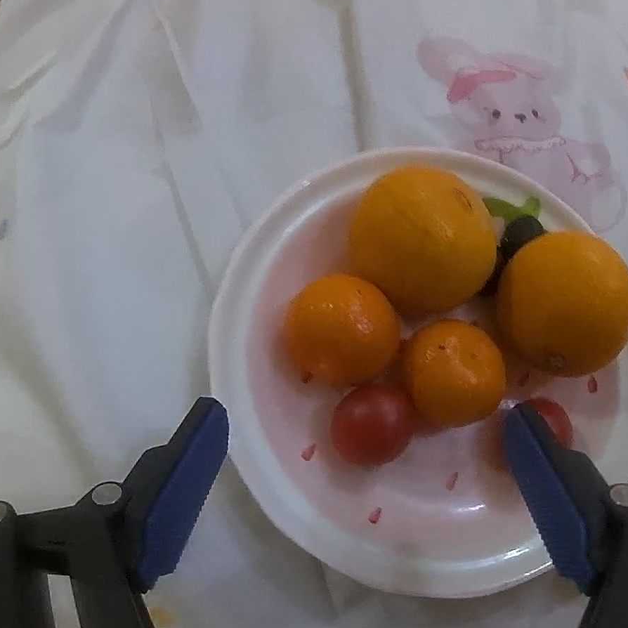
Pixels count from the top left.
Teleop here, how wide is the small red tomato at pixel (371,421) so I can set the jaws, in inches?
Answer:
Approximately 1.2 in.
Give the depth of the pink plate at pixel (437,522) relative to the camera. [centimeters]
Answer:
15.8 cm or so.
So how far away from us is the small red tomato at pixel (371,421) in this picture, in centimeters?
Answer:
The camera is 15.4 cm from the small red tomato at pixel (371,421).
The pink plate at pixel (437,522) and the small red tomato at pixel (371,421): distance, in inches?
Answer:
It comes to 2.1 in.
